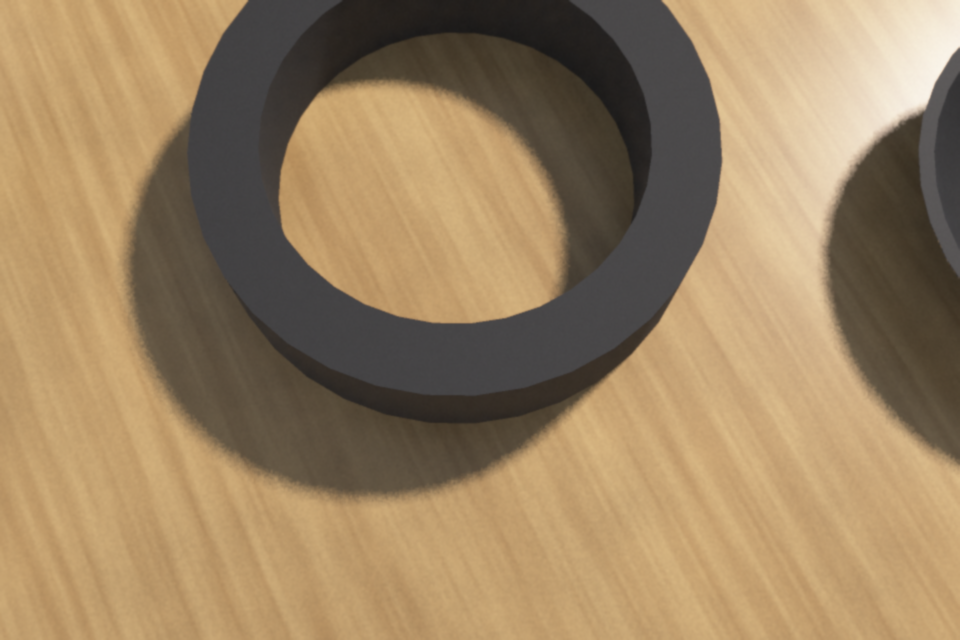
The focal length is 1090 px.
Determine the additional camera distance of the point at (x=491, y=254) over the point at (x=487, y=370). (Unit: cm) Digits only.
3.2
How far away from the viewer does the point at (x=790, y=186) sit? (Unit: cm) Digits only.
23.4
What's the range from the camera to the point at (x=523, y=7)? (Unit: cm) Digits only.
23.0
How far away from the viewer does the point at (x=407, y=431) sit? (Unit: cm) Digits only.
21.7
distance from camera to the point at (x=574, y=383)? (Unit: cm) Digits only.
20.8
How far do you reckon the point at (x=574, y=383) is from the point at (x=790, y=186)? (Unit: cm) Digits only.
6.9
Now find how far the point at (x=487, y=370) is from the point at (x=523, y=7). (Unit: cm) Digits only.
8.3
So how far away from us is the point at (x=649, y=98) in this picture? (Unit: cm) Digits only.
21.3
